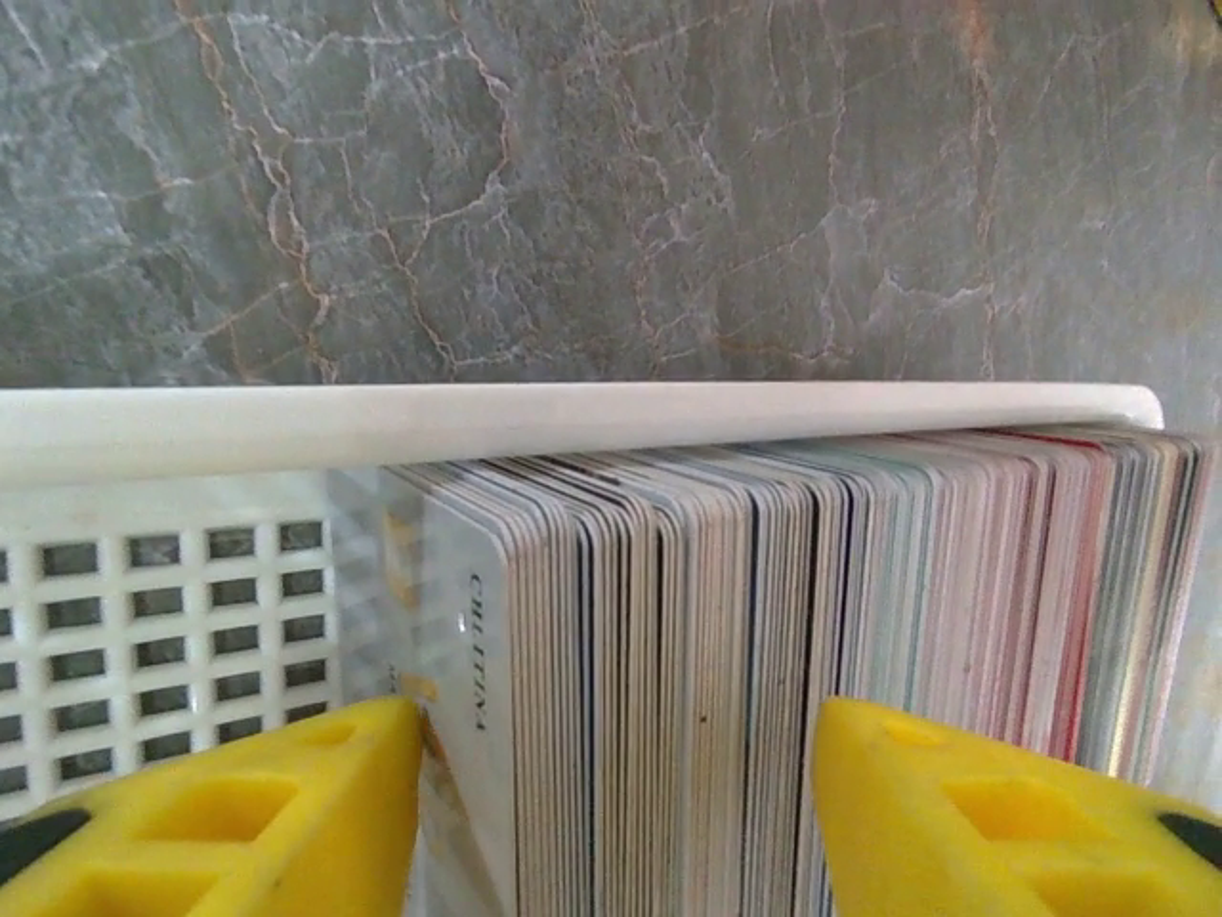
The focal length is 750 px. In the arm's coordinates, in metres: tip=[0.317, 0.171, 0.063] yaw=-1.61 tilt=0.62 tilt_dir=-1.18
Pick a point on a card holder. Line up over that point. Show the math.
Card holder: pixel (573, 411)
Going straight down, the gripper lands at: (621, 733)
Offset right in the image: about -0.003 m
Offset up in the image: about 0.040 m
Image right, in the arm's axes = (cos(yaw), sin(yaw)) = (cos(-1.61), sin(-1.61)) = (-0.039, -0.999)
Image up, in the arm's axes = (-sin(yaw), cos(yaw)) = (0.999, -0.039)
Move = offset right * image right + offset up * image up = -0.003 * (-0.039, -0.999) + 0.040 * (0.999, -0.039) = (0.040, 0.001) m
New position = tip + move = (0.317, 0.171) + (0.040, 0.001) = (0.357, 0.172) m
Length of the move = sqrt(0.040^2 + 0.001^2) = 0.040 m
Lined up to begin with (within 0.02 m)? 0.040 >= 0.02, so no
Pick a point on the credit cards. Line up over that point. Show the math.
Credit cards: pixel (764, 631)
Going straight down, the gripper lands at: (621, 733)
Offset right in the image: about 0.014 m
Offset up in the image: about 0.014 m
Image right, in the arm's axes = (cos(yaw), sin(yaw)) = (cos(-1.61), sin(-1.61)) = (-0.039, -0.999)
Image up, in the arm's axes = (-sin(yaw), cos(yaw)) = (0.999, -0.039)
Move = offset right * image right + offset up * image up = 0.014 * (-0.039, -0.999) + 0.014 * (0.999, -0.039) = (0.013, -0.015) m
New position = tip + move = (0.317, 0.171) + (0.013, -0.015) = (0.330, 0.156) m
Length of the move = sqrt(0.013^2 + (-0.015)^2) = 0.01985 m
Lined up to begin with (within 0.02 m)? 0.01985 < 0.02, so yes
